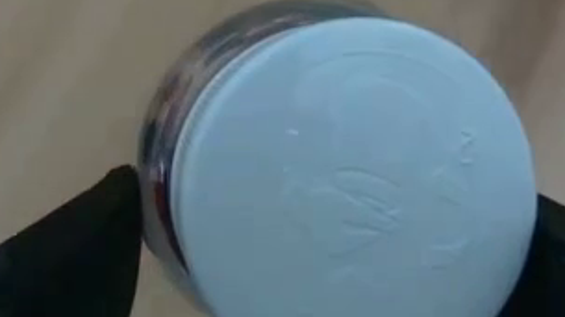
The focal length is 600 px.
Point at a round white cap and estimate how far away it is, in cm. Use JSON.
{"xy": [354, 197], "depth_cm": 7.6}
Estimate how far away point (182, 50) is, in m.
0.238
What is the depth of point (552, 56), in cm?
29.7
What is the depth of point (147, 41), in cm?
23.8
